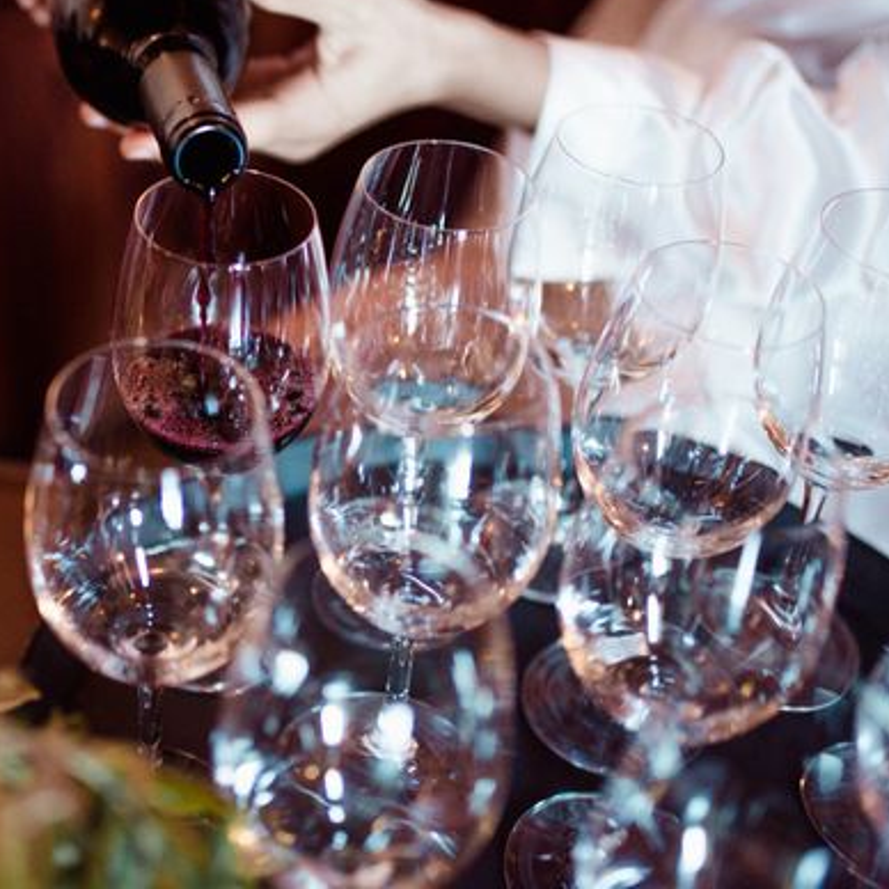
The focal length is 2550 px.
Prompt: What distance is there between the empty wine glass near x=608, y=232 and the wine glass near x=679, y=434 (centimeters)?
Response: Around 12.7 cm.

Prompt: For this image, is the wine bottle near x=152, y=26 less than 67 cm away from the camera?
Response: Nope

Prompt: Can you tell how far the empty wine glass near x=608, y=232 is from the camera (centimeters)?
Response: That's 99.6 cm.

